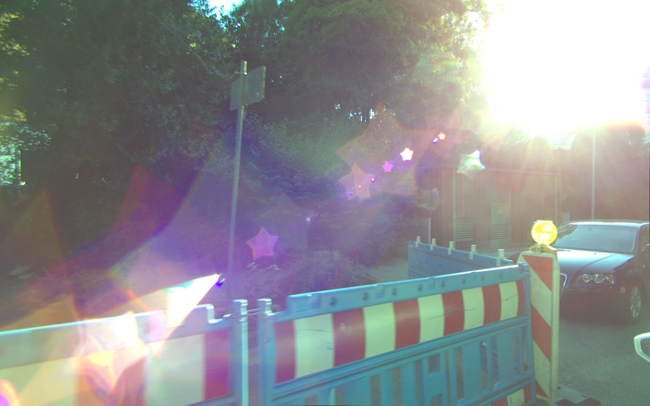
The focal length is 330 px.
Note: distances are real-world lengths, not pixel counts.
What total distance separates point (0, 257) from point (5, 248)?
0.84 ft

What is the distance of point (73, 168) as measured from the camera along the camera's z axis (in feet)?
23.0

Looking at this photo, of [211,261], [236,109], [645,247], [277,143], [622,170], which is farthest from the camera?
[622,170]

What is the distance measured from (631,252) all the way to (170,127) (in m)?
8.54

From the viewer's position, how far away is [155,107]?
6499mm

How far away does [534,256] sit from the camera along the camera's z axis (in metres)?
2.64

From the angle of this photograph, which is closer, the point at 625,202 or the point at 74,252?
the point at 74,252

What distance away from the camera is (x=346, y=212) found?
344 inches

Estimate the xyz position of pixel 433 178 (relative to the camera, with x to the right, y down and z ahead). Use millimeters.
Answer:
(3576, -878, 11250)

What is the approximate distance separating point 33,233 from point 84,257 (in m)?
1.14

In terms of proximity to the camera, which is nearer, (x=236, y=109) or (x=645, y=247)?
(x=236, y=109)

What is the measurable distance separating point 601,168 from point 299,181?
1731 cm

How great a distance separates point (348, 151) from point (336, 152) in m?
0.61

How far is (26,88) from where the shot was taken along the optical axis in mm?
6050

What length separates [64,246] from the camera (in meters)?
6.80

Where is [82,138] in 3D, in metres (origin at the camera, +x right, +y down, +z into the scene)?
(-4.49, -1.18, 6.09)

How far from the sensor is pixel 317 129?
11.3 metres

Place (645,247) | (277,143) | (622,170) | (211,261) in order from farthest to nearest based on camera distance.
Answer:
(622,170) → (277,143) → (211,261) → (645,247)

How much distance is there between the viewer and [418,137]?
69.0 ft

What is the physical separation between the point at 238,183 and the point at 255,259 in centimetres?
217

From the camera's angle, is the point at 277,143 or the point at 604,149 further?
the point at 604,149

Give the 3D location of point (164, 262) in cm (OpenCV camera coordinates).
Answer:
(-354, 118, 724)

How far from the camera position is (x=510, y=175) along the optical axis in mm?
13234
